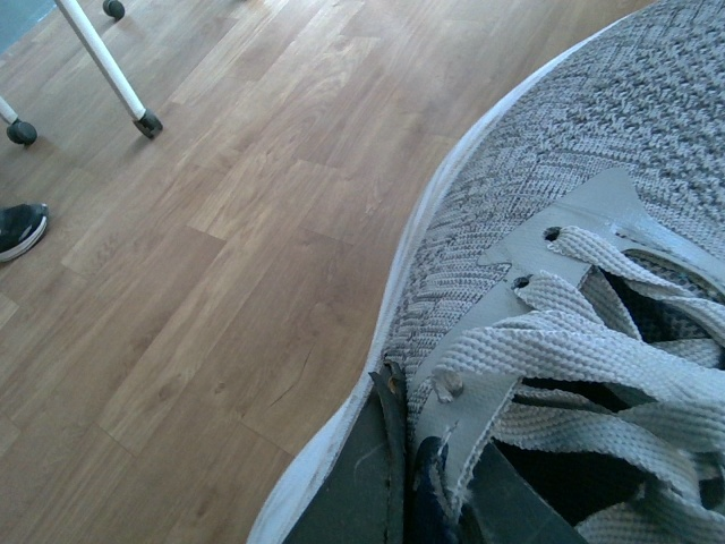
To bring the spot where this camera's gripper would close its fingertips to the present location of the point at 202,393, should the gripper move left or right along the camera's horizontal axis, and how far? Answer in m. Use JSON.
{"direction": "left", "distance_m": 0.232}

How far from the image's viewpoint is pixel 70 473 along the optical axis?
62.1 centimetres

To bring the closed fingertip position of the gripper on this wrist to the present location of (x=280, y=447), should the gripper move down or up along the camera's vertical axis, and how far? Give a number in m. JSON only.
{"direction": "down", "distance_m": 0.187}

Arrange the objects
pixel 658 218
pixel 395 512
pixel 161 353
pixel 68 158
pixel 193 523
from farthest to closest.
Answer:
pixel 68 158 > pixel 161 353 > pixel 193 523 > pixel 658 218 > pixel 395 512

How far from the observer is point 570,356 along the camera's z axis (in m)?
0.08

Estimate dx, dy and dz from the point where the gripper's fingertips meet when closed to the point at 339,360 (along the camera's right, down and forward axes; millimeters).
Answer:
(-39, 87, 496)

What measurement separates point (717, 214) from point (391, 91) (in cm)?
84.3

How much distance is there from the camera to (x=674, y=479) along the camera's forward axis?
0.07m

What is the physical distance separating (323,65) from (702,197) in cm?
99.5

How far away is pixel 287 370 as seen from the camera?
24.06 inches

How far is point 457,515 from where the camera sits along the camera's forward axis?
0.200 ft

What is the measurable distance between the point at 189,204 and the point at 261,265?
0.24 metres

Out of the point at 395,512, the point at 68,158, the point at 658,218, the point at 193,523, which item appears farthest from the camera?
the point at 68,158

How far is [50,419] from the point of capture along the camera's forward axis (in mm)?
679

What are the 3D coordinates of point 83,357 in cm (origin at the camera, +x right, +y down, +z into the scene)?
(-45.3, 12.8, 72.8)

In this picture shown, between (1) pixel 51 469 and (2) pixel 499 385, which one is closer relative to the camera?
(2) pixel 499 385

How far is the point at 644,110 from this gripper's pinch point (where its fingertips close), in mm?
86

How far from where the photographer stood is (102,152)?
102.9 cm

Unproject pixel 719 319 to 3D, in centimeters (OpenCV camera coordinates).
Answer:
(6.4, 0.7, 8.0)

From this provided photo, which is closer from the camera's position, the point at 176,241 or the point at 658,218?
the point at 658,218

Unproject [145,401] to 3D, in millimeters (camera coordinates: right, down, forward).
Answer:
(-312, 178, 648)

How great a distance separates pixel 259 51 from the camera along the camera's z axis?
1073mm

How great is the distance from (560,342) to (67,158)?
1.25 m

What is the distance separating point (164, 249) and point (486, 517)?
2.758 feet

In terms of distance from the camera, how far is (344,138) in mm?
826

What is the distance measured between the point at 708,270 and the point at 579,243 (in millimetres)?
25
